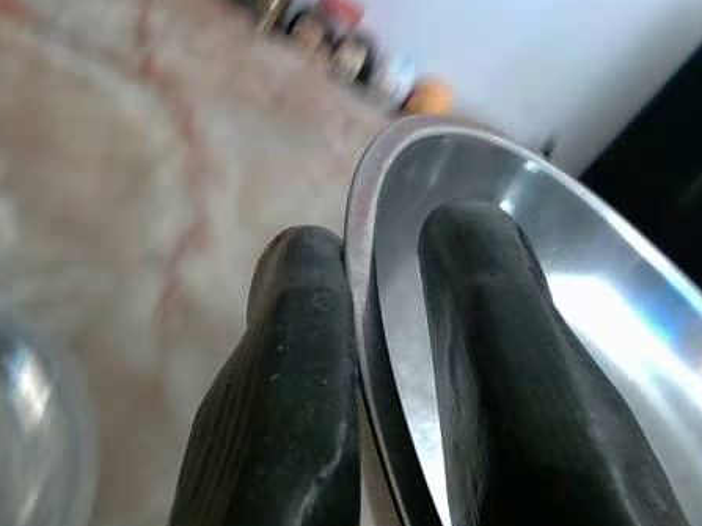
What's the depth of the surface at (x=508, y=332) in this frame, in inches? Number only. 2.7
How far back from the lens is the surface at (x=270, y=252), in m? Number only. 0.097
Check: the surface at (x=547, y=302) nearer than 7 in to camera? Yep.
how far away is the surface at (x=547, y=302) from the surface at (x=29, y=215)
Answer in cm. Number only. 29.2
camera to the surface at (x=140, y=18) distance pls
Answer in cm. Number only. 57.9
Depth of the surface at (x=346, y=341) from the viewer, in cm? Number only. 7.1
